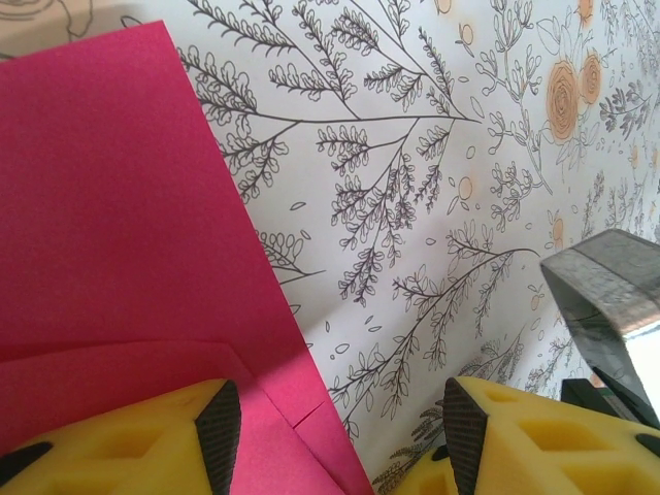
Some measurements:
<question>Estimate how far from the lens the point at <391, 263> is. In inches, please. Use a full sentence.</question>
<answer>The range from the camera to the point at <391, 263> is 5.1 in.</answer>
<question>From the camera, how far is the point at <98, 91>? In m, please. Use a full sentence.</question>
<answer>The distance between the lens and the point at <98, 91> is 0.070 m.</answer>
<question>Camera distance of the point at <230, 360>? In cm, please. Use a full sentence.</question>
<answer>From the viewpoint of this photo, the point at <230, 360> is 9.4 cm away.</answer>
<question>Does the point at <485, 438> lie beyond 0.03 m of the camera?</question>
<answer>yes</answer>
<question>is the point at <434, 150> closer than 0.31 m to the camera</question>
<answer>yes</answer>
